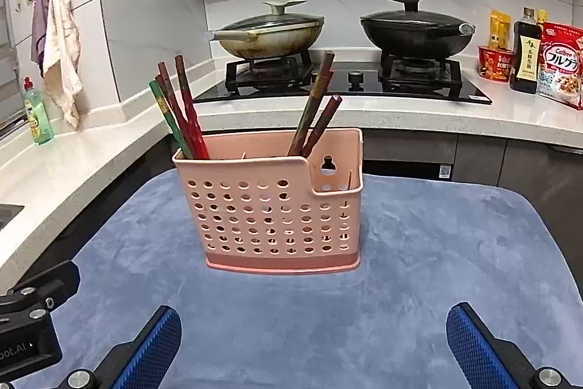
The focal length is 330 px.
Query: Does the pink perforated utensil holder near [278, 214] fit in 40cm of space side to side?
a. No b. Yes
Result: b
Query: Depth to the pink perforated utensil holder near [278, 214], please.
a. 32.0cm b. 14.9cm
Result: a
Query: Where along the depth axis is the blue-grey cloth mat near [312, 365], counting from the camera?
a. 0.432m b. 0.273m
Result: b
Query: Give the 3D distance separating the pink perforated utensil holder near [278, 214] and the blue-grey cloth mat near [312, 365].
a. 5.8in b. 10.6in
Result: a
